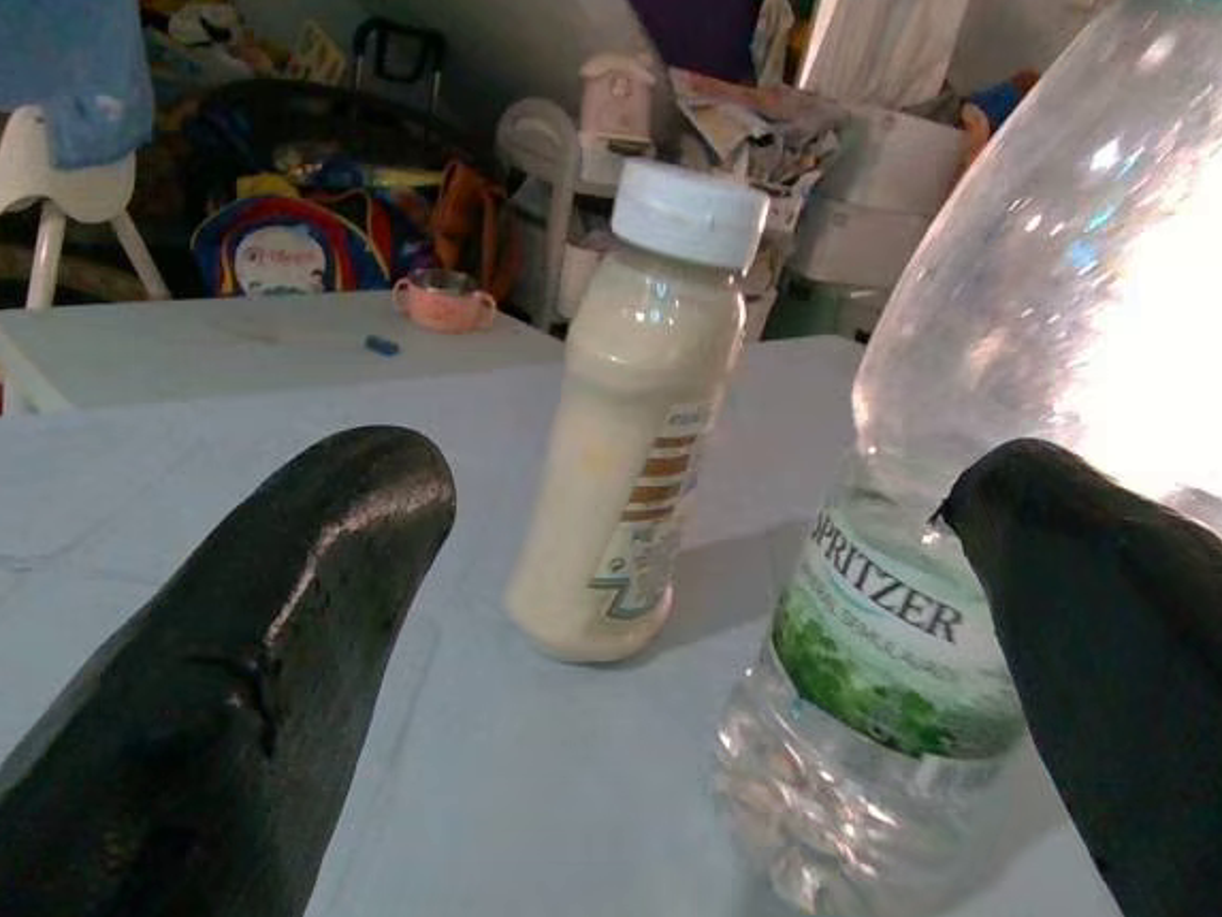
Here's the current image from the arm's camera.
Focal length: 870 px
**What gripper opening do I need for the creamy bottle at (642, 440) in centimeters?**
3.9 cm

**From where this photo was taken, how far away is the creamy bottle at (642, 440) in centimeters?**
21.8 cm

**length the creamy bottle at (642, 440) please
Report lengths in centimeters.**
13.5 cm

